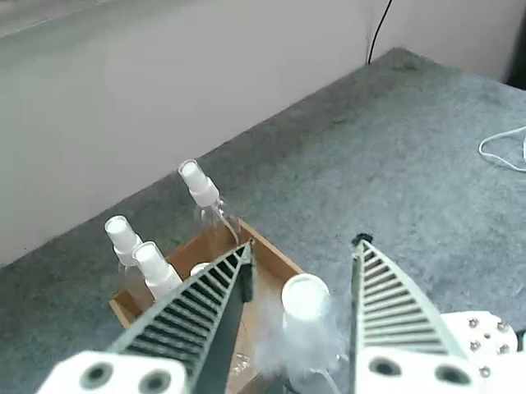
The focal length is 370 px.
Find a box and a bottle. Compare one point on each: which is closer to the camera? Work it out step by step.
Box: pixel (274, 267), depth ~ 38.8 cm
Bottle: pixel (161, 278), depth ~ 26.3 cm
Depths: 26.3 < 38.8
Closer: bottle
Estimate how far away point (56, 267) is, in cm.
44.9
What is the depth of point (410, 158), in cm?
50.0
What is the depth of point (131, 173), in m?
0.509
